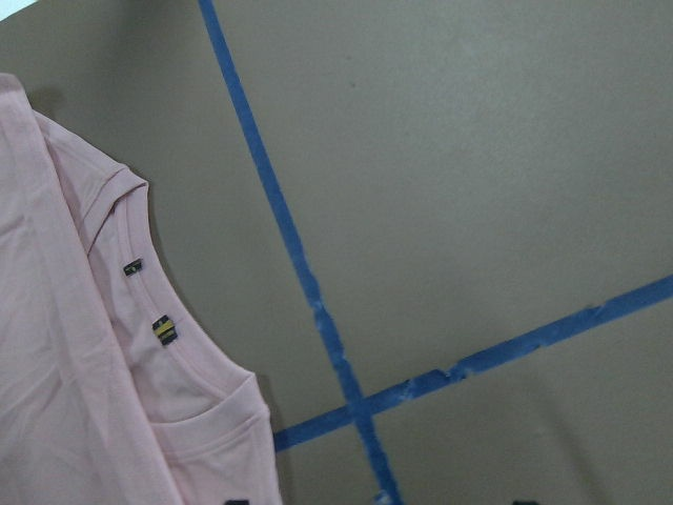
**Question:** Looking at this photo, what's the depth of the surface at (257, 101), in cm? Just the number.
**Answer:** 32.8

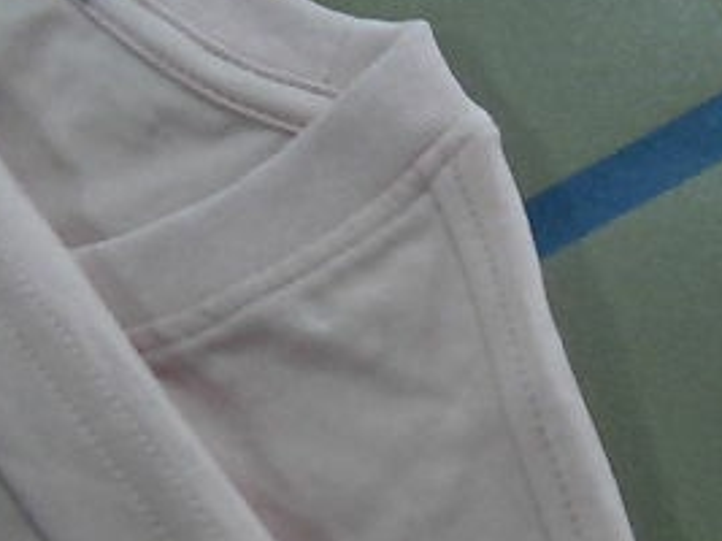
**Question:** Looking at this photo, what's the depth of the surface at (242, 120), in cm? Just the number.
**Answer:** 20.9

